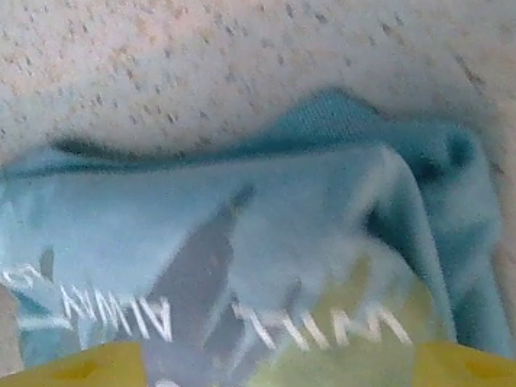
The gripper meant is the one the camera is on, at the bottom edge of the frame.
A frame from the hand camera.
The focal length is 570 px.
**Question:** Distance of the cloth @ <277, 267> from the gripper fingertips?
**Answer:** 1.3 inches

